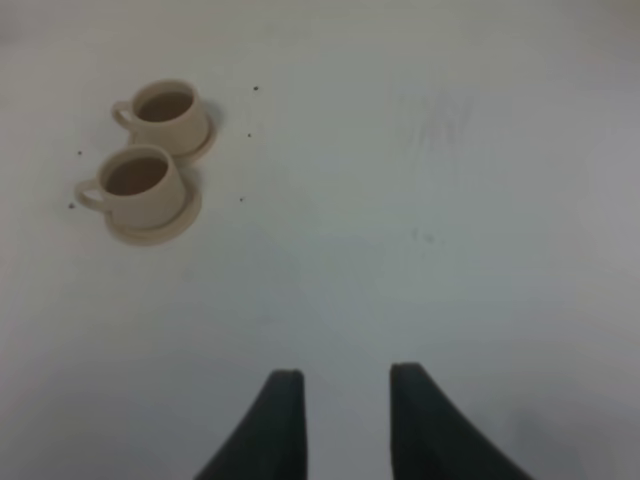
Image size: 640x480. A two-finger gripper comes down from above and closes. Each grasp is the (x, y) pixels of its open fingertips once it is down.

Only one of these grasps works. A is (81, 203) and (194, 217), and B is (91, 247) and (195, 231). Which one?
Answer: A

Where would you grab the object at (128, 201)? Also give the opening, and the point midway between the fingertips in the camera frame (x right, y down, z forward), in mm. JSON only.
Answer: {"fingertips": [[91, 216], [194, 175]], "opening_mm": 79, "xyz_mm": [-132, -33, 453]}

